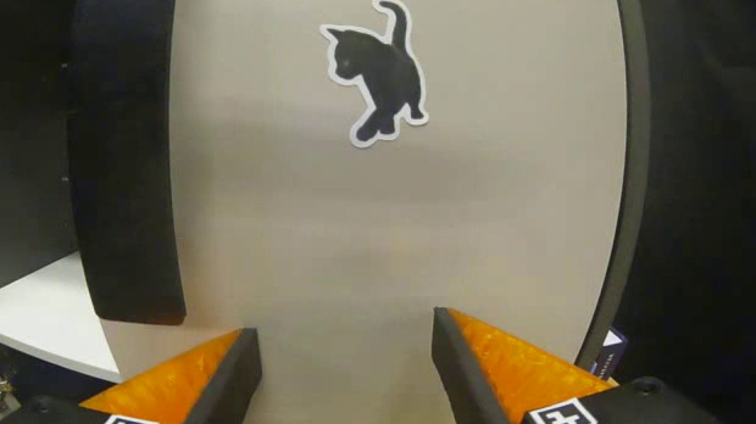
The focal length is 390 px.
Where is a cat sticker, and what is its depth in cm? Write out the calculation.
Pixel: (372, 62)
Endpoints: (332, 81), (417, 61)
Size in pixels = √((417 - 332)² + (81 - 61)²) = 87 px
Physical size ≈ 3.3 cm
Distance = focal length × physical size / size in pixels = 390 × 3.3 / 87 = 14.8 cm
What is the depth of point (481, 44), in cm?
13.8
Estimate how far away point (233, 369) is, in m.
0.110
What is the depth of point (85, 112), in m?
0.091
